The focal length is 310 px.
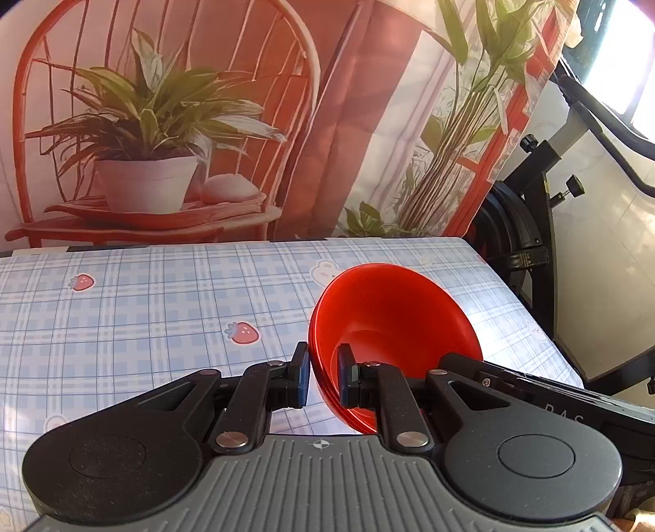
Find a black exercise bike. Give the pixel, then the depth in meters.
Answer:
(545, 212), 0.587 meters

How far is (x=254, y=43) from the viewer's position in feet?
0.86

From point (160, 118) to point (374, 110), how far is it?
0.29m

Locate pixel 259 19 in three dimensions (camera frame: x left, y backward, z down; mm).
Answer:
(67, -239, -279)

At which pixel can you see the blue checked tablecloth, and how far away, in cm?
[143, 311], 24.5 cm

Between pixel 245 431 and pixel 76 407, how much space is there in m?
0.21

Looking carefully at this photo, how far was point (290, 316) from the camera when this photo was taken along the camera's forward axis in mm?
295

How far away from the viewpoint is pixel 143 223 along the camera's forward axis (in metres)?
0.37

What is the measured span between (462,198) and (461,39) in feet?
1.15

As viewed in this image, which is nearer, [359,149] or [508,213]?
[359,149]

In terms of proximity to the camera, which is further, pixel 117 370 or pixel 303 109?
pixel 303 109

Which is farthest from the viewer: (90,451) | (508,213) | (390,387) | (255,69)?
(508,213)

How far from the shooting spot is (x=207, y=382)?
8.4 centimetres

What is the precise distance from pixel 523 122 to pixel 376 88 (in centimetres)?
39.6

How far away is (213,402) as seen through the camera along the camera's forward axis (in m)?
0.08

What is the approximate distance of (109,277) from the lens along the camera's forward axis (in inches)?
10.07

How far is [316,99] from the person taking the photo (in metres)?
0.35

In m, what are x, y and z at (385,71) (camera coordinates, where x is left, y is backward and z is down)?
(-0.089, -0.342, -0.280)

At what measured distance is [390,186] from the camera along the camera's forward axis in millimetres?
523
